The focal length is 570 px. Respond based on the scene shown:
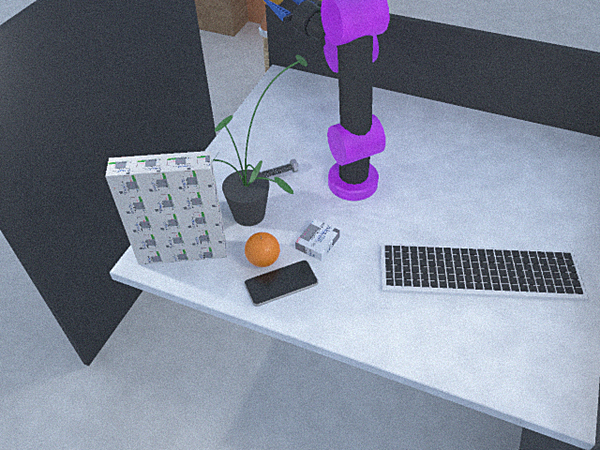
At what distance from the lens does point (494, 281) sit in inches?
48.39

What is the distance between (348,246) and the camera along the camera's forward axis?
1.32m

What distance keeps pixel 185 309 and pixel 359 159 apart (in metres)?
0.92

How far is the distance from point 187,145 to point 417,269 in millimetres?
1071

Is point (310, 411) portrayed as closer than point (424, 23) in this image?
No

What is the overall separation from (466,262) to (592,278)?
0.28 m

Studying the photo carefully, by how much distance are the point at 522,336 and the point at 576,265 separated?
230mm

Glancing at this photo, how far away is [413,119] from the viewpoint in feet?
5.35

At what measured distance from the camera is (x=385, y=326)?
1.18 metres

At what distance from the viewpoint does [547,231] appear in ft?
4.41

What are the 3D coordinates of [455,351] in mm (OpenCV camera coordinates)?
(310, 252, 1139)

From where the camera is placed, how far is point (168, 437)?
1657 mm

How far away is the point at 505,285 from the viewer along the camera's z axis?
122.2 cm

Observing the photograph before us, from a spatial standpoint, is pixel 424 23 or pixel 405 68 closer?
pixel 424 23

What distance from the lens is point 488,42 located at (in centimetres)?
149.8

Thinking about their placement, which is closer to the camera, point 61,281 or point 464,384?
point 464,384

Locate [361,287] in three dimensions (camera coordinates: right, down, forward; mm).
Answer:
(134, 136, 1245)

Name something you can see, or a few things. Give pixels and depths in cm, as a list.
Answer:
- keyboard (481, 272): 124.9 cm
- bolt (282, 169): 146.9 cm
- box (169, 206): 116.4 cm
- phone (280, 283): 124.5 cm
